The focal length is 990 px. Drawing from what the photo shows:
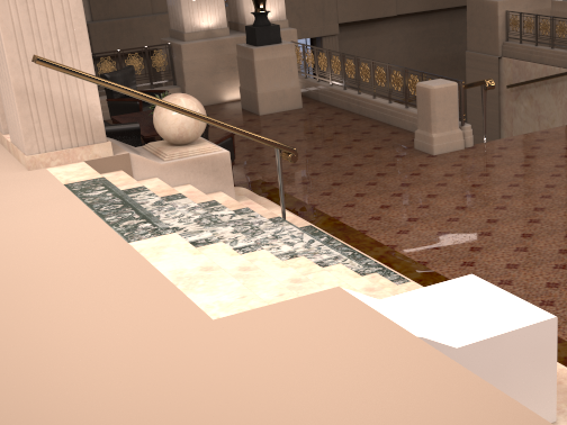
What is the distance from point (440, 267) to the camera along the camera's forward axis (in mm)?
8412

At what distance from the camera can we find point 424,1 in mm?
24901

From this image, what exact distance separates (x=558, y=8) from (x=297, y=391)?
14.4 m

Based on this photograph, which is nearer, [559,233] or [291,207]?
[559,233]

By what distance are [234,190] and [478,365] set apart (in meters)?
4.87

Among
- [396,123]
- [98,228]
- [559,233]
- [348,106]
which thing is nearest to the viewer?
[98,228]

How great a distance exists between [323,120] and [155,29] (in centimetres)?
904

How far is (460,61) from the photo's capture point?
86.7ft

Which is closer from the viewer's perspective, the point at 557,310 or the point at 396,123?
the point at 557,310

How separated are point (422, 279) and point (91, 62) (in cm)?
339

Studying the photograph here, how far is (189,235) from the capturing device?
7197 mm

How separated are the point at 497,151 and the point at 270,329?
7335 millimetres

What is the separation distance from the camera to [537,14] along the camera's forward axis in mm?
18185

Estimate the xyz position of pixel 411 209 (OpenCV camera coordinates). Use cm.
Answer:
(129, -3, 1000)

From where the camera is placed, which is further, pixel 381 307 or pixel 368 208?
pixel 368 208

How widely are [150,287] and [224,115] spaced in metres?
9.44

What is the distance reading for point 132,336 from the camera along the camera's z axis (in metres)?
5.24

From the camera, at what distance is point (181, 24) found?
628 inches

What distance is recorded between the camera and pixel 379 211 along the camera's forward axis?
10023 mm

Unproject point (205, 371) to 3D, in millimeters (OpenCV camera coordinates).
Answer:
(-374, 763, 4753)

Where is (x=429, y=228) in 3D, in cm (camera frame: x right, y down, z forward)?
(139, 15, 939)

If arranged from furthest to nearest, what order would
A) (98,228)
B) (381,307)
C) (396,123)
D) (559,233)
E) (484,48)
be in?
(484,48), (396,123), (559,233), (98,228), (381,307)

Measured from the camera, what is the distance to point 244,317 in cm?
533
